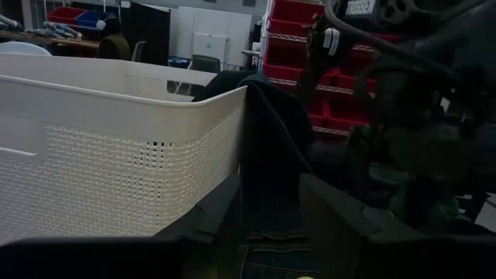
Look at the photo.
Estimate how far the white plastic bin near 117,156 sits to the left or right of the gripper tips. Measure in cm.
It comes to 11.1cm to the left.
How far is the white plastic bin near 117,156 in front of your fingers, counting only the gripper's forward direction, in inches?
3.1in from the fingertips.
